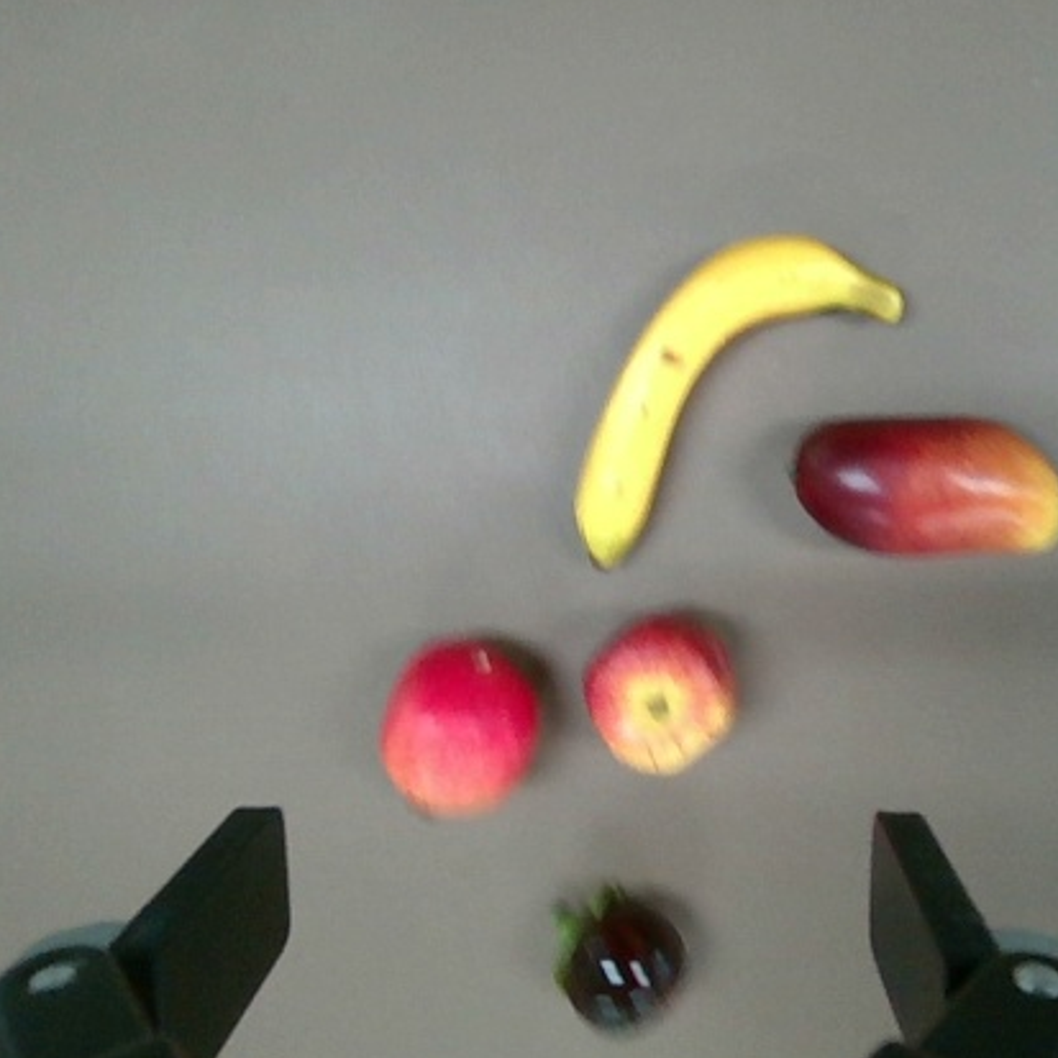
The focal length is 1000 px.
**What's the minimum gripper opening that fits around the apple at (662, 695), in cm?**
It's about 6.7 cm across.

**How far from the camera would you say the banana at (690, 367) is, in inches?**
Around 18.0 in.

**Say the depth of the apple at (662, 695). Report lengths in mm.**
Somewhere near 443 mm.

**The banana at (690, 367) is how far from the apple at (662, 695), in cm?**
Estimated: 14.9 cm.

